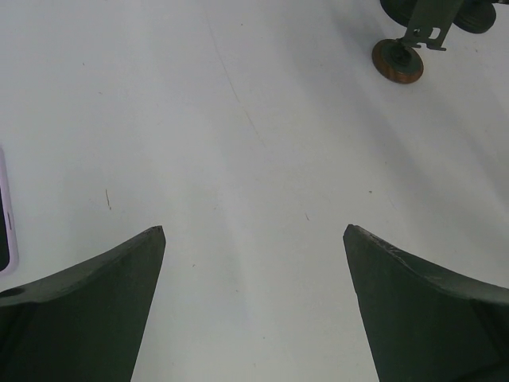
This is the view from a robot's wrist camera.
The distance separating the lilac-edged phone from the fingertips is 29.7 cm.
